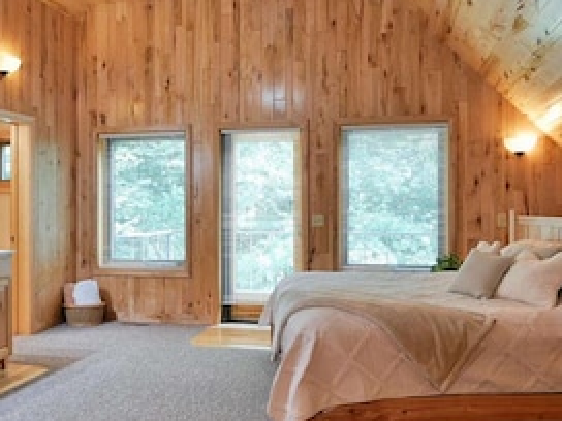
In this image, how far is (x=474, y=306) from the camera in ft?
10.6

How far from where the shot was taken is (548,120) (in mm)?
4647

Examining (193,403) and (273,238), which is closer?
(193,403)

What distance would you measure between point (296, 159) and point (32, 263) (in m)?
2.68

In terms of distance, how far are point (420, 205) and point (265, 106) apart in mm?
1749

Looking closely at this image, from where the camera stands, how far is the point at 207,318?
5696 mm

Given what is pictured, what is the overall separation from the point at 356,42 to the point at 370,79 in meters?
0.38

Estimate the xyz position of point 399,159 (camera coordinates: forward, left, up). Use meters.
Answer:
(5.41, -1.10, 0.48)

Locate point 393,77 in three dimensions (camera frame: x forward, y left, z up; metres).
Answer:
(5.36, -1.04, 1.24)

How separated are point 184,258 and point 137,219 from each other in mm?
671

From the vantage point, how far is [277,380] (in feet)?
9.13

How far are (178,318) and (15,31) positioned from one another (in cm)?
309

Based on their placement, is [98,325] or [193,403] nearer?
[193,403]

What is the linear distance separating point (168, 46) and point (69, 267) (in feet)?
8.12

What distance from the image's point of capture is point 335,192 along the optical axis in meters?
5.47

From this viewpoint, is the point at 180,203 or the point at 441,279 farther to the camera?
the point at 180,203

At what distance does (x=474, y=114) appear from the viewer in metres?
5.23

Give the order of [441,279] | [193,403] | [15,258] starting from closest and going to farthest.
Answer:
[193,403], [441,279], [15,258]

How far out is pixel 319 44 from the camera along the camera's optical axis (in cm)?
548

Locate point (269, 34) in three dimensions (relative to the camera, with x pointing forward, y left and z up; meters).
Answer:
(5.56, 0.12, 1.72)

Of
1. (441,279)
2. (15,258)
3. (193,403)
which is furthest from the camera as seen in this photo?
(15,258)

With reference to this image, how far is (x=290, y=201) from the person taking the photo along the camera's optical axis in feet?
18.5

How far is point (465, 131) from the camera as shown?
5.25 m
